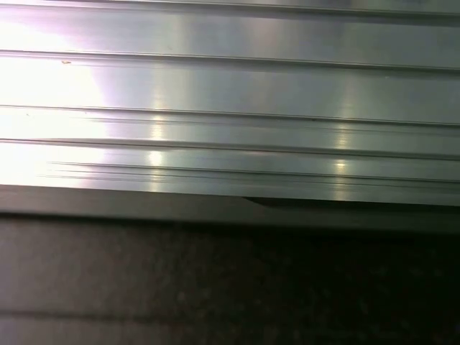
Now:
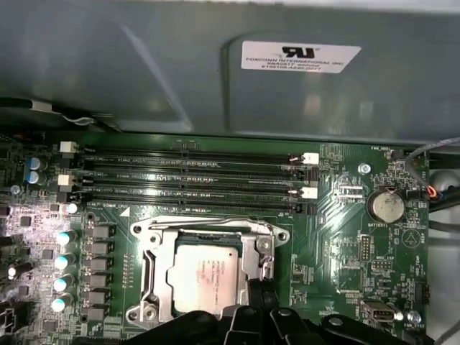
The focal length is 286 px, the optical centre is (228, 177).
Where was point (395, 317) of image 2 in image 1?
out of view
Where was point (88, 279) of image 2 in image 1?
out of view
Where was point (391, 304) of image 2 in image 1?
out of view
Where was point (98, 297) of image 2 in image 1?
out of view
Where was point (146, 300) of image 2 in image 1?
out of view
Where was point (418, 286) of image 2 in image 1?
out of view
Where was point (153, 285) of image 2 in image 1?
out of view
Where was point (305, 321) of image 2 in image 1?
on the gripper
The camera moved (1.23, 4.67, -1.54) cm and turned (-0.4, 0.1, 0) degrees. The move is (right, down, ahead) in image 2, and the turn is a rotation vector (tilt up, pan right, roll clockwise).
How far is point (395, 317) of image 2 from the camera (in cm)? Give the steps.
Same point in image 1: out of view, so can't triangulate
Estimated depth: about 16.9 cm
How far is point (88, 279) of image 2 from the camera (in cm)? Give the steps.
Same point in image 1: out of view, so can't triangulate
Estimated depth: about 18.3 cm
